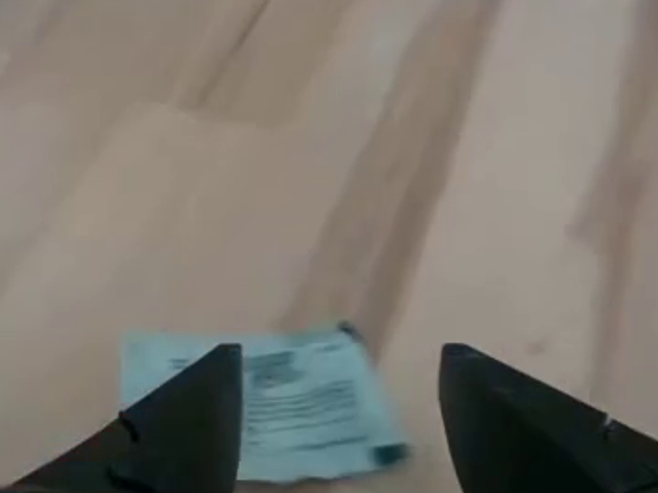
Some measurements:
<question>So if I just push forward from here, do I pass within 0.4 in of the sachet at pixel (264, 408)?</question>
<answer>No.</answer>
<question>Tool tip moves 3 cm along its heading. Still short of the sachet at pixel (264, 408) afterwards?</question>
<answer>No.</answer>
